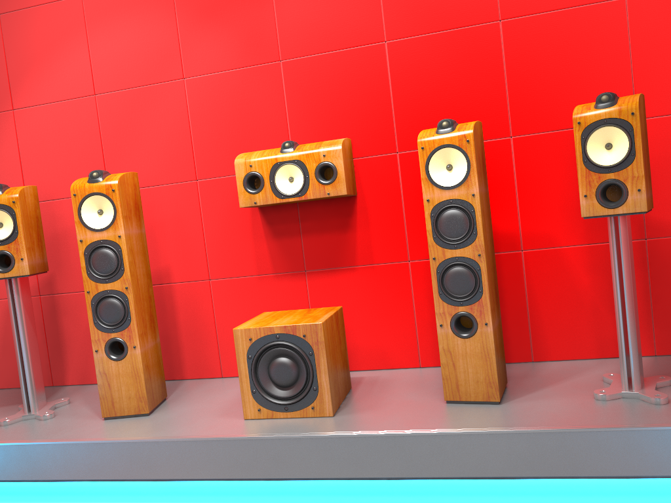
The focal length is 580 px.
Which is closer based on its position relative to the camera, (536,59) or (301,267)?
(536,59)

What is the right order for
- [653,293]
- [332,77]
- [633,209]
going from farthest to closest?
1. [332,77]
2. [653,293]
3. [633,209]

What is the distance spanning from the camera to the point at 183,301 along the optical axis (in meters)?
2.95

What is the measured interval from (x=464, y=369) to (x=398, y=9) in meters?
1.59

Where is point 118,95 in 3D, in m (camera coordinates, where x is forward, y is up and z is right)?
(2.94, 0.79, -1.09)

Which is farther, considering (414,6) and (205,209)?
(205,209)

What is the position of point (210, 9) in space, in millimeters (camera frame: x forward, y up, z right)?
(2791, 1163, -599)

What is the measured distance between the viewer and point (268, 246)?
282cm

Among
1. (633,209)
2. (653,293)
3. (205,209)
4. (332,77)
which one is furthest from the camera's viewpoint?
(205,209)

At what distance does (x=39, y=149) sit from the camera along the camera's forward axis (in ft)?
10.1

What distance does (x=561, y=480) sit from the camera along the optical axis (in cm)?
201

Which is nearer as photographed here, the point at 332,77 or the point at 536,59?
the point at 536,59

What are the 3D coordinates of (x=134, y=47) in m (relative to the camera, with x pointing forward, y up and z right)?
(2.90, 1.02, -1.00)

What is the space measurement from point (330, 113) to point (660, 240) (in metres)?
1.53

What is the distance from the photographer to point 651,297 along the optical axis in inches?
96.7

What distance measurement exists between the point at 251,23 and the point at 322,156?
800 mm

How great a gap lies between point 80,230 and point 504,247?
5.95 feet

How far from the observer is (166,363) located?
3.00 meters

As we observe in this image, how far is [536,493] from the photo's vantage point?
1.94 meters

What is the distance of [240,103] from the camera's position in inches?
110

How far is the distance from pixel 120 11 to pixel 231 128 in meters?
0.83

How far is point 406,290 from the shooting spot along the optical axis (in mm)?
2689

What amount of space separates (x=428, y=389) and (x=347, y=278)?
658 mm
